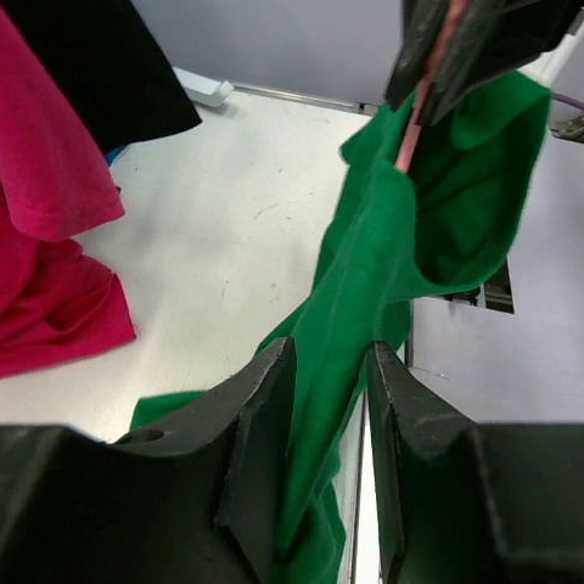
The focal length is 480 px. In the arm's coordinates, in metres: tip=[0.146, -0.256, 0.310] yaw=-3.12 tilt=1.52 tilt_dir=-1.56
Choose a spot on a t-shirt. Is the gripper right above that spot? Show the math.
T-shirt: pixel (46, 304)
Spot straight below the gripper: (330, 350)
Error right in the picture ≈ -0.229 m
Error up in the picture ≈ 0.165 m
Picture right, in the arm's axes = (cos(yaw), sin(yaw)) = (cos(-3.12), sin(-3.12)) = (-1.000, -0.022)
Picture up, in the arm's axes = (-sin(yaw), cos(yaw)) = (0.022, -1.000)
Move = error right × picture right + error up × picture up = -0.229 × (-1.000, -0.022) + 0.165 × (0.022, -1.000) = (0.233, -0.160) m
Goal = tip + move = (0.146, -0.256) + (0.233, -0.160) = (0.379, -0.416) m
Distance to move = √(0.233² + (-0.160)²) = 0.283 m
Lined up (within 0.02 m)? 0.283 ≥ 0.02, so no
